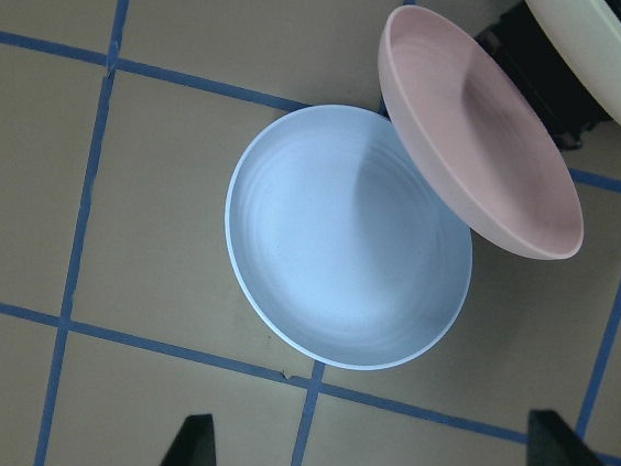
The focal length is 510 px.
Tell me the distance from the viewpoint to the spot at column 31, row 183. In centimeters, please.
Around 46.6 centimeters.
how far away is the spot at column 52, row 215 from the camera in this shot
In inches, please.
Around 18.4 inches.
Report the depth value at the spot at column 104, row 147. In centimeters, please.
Around 45.8 centimeters.
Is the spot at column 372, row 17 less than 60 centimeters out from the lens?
Yep.
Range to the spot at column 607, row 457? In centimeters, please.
Around 45.4 centimeters.
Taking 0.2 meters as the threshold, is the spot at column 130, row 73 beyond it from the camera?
Yep.
